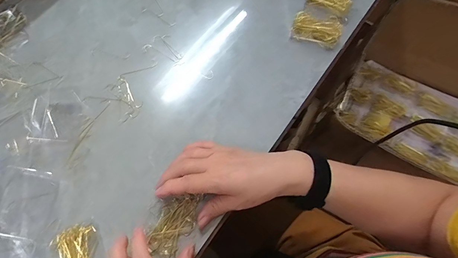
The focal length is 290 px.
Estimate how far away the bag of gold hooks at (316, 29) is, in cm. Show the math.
Edge pixels: (293, 21), (341, 35)
True span ≈ 7.9 cm
Apparent span = √((341 − 293)² + (35 − 21)²) = 50 px
Depth = focal length × true span ÷ apparent span = 290 × 7.9 ÷ 50 = 45.8 cm
